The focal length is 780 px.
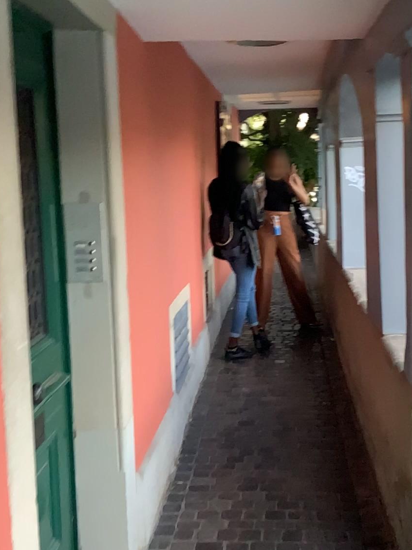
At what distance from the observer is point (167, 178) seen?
3.90m

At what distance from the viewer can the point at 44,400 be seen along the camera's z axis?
8.52ft

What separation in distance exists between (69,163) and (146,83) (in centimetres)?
108

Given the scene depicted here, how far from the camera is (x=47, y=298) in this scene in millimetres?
2552

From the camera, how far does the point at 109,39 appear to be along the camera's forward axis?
2.68 meters

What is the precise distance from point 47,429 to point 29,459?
2.97ft

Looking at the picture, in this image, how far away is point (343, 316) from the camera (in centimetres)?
403

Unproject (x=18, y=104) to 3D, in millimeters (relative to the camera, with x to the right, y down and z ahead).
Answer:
(-574, -521, 2399)

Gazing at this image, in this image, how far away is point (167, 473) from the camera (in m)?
3.79

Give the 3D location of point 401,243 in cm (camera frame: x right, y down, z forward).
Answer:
(63, -10, 248)

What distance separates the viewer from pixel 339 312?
4.06 m

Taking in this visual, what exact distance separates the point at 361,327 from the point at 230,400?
4.62 ft

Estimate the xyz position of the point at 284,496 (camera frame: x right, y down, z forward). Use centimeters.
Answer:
(36, 100, 352)

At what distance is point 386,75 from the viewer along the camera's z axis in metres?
2.98

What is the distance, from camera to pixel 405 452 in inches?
100

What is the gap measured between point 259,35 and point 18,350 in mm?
1986
